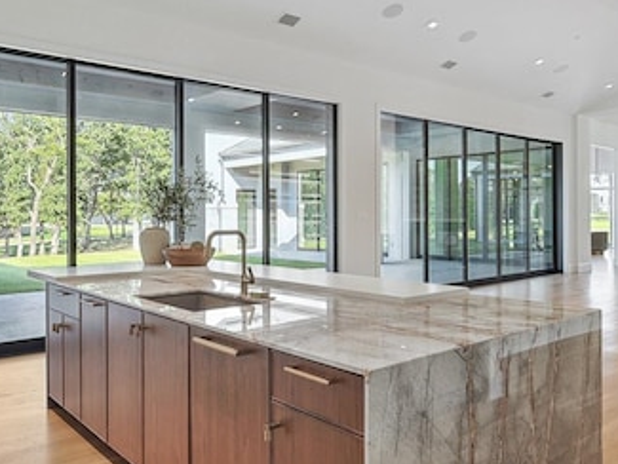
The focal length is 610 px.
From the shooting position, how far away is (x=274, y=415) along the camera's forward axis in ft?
6.01

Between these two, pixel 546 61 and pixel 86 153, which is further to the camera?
pixel 546 61

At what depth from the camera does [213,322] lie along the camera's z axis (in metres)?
2.16

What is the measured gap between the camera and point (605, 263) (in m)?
13.7

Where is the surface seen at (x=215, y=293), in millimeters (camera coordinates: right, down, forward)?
(-446, 300, 3034)

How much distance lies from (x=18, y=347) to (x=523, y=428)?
480cm

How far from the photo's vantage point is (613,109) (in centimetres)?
1129

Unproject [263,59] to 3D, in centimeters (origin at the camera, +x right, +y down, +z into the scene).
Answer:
(-49, -192, 682)

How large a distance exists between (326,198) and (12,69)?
3.67 m

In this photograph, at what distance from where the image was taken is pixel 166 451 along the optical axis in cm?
249

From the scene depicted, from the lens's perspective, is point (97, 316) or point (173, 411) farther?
point (97, 316)

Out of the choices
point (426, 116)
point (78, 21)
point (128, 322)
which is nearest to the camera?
point (128, 322)

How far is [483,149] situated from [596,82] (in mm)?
2356

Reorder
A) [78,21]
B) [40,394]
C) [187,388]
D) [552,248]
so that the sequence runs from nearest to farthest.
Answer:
[187,388] → [40,394] → [78,21] → [552,248]

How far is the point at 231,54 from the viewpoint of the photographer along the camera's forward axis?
6.56 meters

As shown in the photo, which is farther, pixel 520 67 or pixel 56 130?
pixel 520 67

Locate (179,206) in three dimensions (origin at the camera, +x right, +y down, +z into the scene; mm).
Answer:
(-1029, -210, 5023)

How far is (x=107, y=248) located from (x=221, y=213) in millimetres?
1274

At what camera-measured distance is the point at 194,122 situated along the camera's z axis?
6.47m

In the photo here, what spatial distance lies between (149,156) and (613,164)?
11546mm

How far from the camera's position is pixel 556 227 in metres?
11.5

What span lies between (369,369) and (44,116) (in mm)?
5030

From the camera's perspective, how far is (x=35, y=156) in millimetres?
5624
